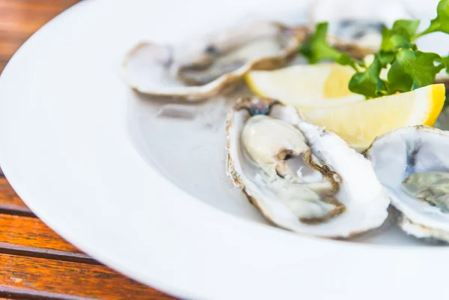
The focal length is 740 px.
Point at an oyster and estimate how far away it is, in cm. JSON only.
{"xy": [210, 61], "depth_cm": 37.3}
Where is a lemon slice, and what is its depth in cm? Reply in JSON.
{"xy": [380, 114], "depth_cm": 30.6}
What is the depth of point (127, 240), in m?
0.242
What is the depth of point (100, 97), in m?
0.317
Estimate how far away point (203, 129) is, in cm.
32.0
